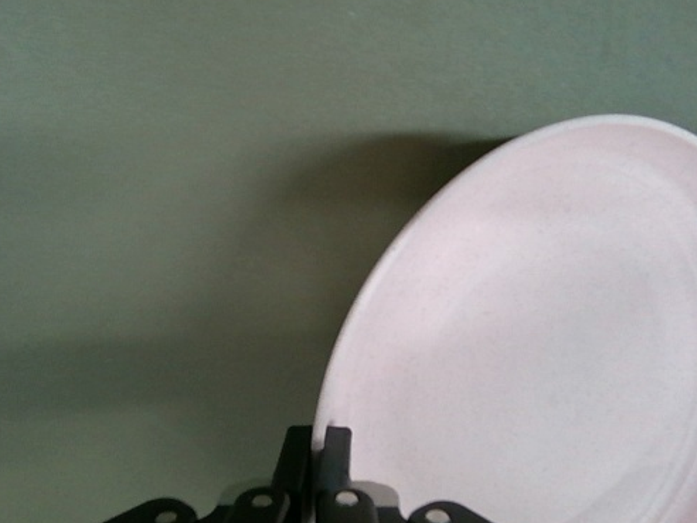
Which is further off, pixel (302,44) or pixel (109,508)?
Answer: Pixel (109,508)
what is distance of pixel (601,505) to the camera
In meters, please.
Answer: 0.209 m
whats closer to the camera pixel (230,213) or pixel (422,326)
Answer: Pixel (422,326)
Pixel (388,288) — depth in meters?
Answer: 0.162 m
